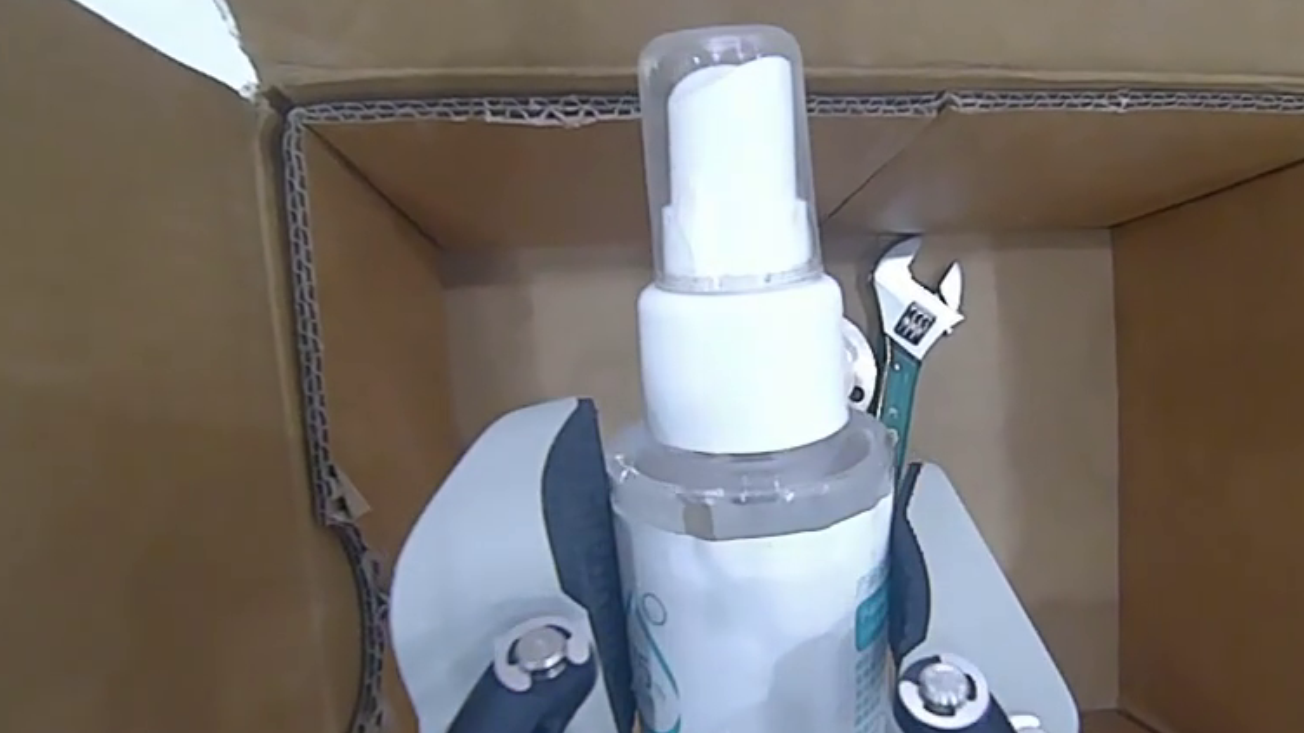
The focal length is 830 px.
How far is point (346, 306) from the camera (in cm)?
20.1
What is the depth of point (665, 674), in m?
0.113
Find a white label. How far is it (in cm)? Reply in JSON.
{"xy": [759, 641], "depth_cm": 10.6}
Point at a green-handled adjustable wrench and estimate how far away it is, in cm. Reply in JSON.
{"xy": [914, 310], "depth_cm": 34.7}
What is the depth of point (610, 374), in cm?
33.7
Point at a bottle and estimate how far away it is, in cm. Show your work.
Pixel: (752, 488)
Edge pixels: (617, 522), (889, 522)
Apparent span = 889 − 617 = 272 px
Real span ≈ 3.5 cm
Distance = focal length × real span / apparent span = 830 × 3.5 / 272 = 10.7 cm
